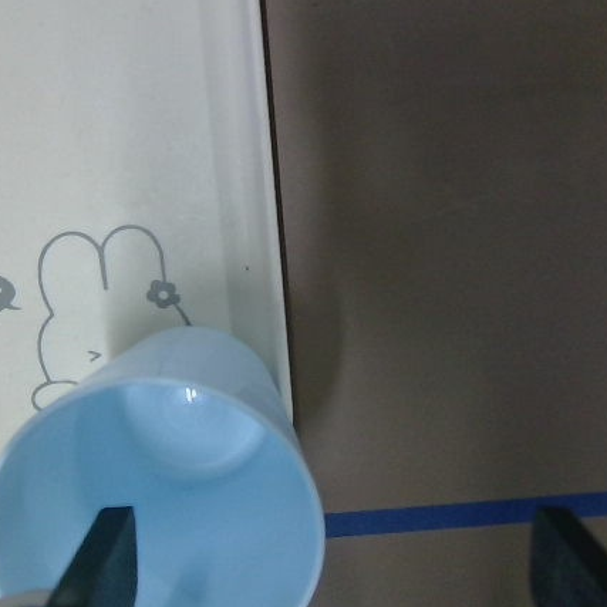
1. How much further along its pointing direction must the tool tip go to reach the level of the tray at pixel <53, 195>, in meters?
0.063 meters
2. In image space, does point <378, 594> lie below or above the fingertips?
below
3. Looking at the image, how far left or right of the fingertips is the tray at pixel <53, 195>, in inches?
left by 3.5 inches
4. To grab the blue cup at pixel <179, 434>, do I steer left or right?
left
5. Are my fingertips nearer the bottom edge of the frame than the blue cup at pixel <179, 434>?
yes
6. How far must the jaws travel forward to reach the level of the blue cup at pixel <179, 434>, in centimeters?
7.1 centimeters
